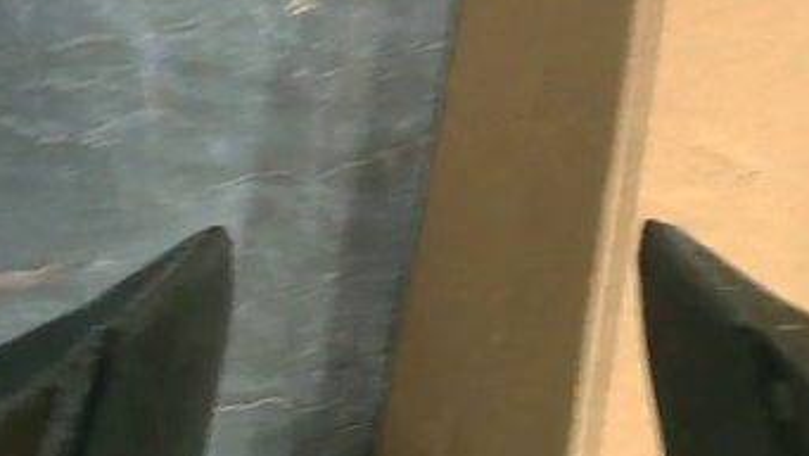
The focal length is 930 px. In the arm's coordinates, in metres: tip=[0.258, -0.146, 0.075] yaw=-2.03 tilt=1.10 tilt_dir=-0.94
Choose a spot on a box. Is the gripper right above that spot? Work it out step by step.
Box: at (710, 41)
Where the gripper would land: (224, 229)
Offset right in the picture: about 0.089 m
Offset up in the picture: about 0.042 m
Picture right, in the arm's axes = (cos(yaw), sin(yaw)) = (cos(-2.03), sin(-2.03)) = (-0.443, -0.896)
Picture up, in the arm's axes = (-sin(yaw), cos(yaw)) = (0.896, -0.443)
Move = offset right * picture right + offset up * picture up = 0.089 * (-0.443, -0.896) + 0.042 * (0.896, -0.443) = (-0.002, -0.098) m
New position = tip + move = (0.258, -0.146) + (-0.002, -0.098) = (0.256, -0.244) m
Distance to move = sqrt((-0.002)^2 + (-0.098)^2) = 0.098 m
Lined up (within 0.02 m)? 0.098 >= 0.02, so no
